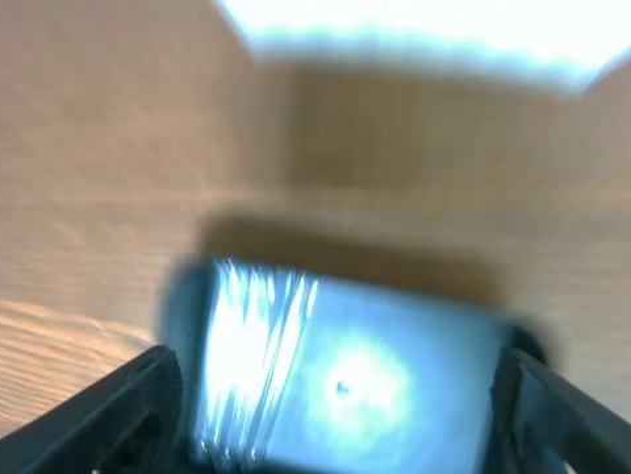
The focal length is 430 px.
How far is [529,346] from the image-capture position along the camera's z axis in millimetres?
221

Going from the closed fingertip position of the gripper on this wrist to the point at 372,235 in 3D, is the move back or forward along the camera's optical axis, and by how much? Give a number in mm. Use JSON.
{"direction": "forward", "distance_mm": 132}

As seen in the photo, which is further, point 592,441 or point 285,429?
point 285,429

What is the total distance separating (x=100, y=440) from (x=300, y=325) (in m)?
0.163

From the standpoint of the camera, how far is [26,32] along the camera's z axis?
0.251 metres

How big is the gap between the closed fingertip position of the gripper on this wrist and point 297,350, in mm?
143

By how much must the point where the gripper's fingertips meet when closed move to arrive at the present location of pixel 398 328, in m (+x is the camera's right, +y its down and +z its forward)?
(0.039, 0.019, 0.131)

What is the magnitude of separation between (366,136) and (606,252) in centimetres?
13.9

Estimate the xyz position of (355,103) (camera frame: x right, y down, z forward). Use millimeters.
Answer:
(22, -71, 228)

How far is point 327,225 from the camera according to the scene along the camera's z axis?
0.233 meters

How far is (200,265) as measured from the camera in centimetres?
24.4

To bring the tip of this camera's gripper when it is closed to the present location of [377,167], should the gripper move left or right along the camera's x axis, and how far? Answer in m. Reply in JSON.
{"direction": "right", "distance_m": 0.028}

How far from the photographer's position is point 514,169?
0.218 meters

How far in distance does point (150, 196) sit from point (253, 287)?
0.078 meters

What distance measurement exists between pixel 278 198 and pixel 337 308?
2.67 inches

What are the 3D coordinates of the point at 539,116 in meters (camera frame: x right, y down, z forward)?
(0.116, -0.062, 0.215)

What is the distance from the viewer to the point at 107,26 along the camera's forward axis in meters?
0.245

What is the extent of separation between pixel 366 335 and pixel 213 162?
126 millimetres

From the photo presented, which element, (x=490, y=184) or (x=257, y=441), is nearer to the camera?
(x=490, y=184)

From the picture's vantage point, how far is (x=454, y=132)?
0.728ft

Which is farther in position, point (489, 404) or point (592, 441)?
point (489, 404)

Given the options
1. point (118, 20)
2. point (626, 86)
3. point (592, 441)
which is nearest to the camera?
point (592, 441)

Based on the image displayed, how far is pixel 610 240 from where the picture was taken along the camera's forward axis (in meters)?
0.213

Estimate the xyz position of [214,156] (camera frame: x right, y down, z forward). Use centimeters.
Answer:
(-5.5, -4.4, 24.0)

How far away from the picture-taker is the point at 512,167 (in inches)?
8.60

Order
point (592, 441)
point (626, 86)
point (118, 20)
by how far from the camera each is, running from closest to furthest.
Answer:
point (592, 441) < point (626, 86) < point (118, 20)

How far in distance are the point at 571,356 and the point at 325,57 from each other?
0.205 m
